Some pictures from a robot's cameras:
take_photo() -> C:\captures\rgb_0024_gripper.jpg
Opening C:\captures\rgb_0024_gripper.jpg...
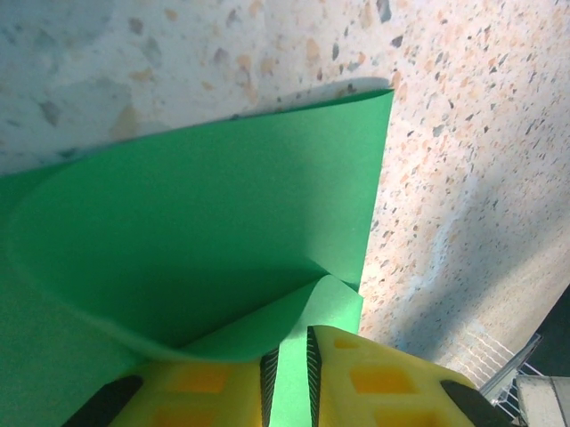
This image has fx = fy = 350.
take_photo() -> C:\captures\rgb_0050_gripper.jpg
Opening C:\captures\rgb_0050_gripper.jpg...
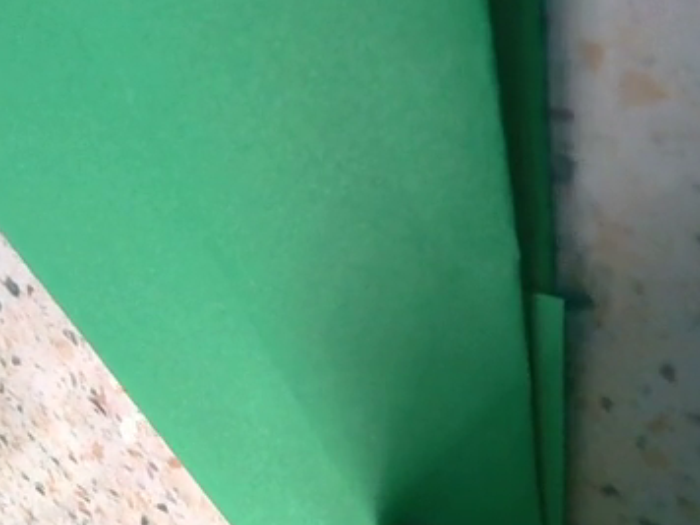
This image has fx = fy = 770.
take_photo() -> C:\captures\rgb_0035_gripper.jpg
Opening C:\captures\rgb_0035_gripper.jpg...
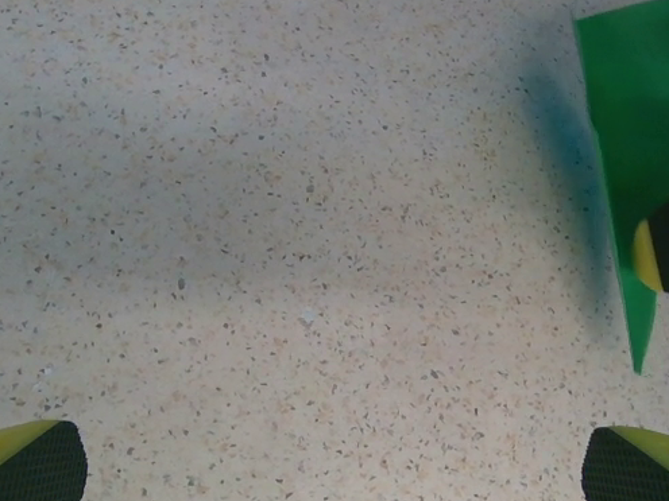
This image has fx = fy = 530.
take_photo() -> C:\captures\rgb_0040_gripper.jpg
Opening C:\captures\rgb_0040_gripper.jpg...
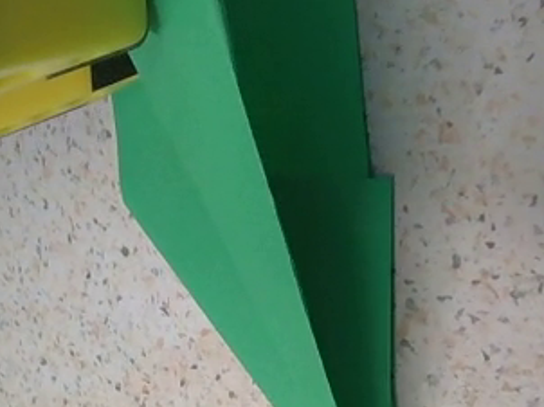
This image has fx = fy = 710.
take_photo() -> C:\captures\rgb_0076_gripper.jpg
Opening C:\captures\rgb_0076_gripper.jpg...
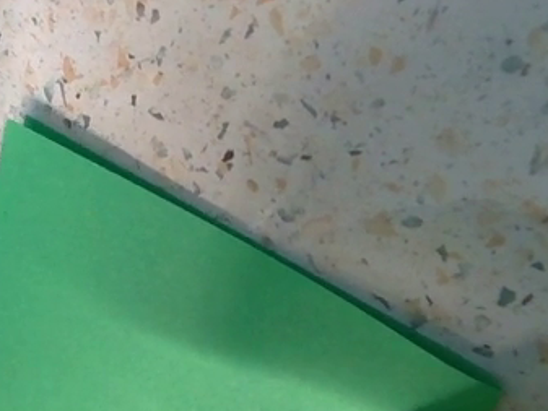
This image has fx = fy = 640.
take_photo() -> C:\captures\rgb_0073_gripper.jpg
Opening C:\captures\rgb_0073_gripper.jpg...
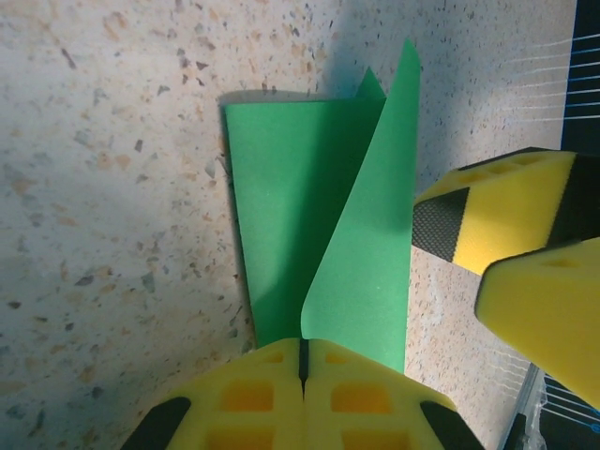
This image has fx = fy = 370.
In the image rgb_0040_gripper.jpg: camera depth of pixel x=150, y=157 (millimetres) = 209
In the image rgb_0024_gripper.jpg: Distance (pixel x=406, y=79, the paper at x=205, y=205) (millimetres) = 51
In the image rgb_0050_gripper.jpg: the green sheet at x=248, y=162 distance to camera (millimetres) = 81
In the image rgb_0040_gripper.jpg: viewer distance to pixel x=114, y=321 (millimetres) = 236
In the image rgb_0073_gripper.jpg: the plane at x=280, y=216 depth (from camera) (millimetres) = 94
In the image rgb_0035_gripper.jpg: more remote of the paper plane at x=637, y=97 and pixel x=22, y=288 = paper plane at x=637, y=97
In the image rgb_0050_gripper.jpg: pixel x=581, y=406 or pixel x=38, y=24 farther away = pixel x=38, y=24
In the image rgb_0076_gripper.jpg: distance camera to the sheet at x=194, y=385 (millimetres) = 108
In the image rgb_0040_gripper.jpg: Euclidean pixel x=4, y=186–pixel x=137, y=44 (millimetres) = 148
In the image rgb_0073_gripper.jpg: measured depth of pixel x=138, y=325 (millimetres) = 74
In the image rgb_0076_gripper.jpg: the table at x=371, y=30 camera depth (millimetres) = 85
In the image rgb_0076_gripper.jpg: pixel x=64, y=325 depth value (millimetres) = 123
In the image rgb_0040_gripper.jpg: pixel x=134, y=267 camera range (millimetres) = 226
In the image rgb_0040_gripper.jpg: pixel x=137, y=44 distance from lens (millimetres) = 150
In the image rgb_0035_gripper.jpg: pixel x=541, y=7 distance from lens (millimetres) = 377
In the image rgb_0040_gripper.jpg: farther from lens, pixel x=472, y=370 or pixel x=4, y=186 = pixel x=4, y=186
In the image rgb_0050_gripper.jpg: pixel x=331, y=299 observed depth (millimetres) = 80
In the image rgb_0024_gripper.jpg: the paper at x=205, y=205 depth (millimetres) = 61
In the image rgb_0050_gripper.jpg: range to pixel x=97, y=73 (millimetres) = 92
